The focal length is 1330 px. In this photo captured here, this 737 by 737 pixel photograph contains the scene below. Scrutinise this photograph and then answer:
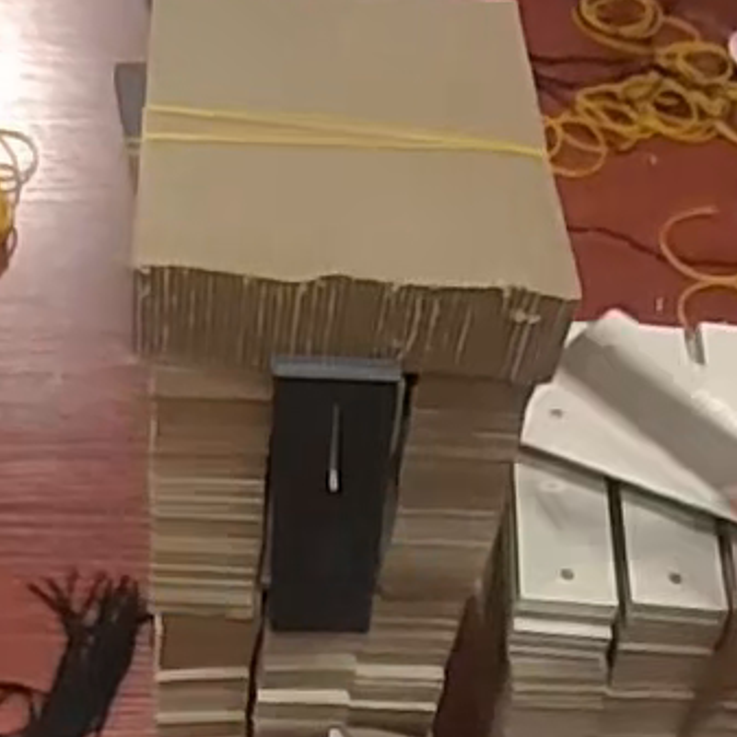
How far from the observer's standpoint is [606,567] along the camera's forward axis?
0.43 m

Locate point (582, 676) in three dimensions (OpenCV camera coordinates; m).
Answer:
(0.073, 0.105, 0.451)

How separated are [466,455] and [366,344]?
0.06m

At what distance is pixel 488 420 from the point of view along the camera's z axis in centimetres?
36.5

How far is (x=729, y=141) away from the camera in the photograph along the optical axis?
0.76 m

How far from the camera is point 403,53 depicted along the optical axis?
0.40m

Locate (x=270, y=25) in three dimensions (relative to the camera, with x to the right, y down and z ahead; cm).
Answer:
(-2.9, -10.1, 39.4)

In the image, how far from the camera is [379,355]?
1.092 feet

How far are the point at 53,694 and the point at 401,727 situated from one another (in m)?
0.13

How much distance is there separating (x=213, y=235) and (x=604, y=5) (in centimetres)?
59.7

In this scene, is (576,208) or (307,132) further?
(576,208)

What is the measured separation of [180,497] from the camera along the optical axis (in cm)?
38.2

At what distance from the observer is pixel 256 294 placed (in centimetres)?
32.1

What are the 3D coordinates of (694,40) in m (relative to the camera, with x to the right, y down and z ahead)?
(0.201, -0.203, 0.821)

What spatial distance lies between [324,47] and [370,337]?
0.359 ft

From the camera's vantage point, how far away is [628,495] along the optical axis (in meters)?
0.45

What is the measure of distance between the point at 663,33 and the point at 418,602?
1.710 ft

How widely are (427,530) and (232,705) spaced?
0.13 meters

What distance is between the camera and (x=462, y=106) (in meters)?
0.39
